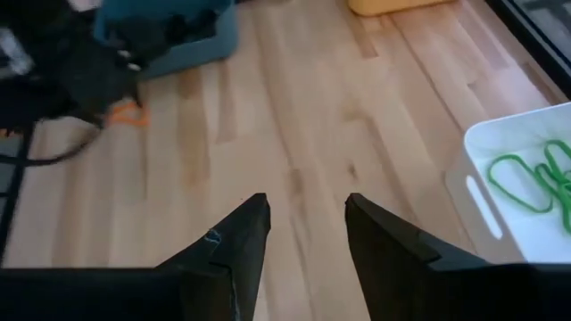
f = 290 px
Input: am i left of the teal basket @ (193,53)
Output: no
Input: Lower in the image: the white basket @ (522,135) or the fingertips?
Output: the fingertips
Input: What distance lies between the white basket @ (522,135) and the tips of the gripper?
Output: 29.7 cm
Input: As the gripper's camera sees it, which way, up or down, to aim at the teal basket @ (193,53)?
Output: up
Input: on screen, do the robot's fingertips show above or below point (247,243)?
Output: above
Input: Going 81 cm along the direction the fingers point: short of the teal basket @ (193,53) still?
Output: no
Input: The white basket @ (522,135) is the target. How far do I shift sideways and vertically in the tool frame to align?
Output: right: 23.0 cm; down: 2.5 cm
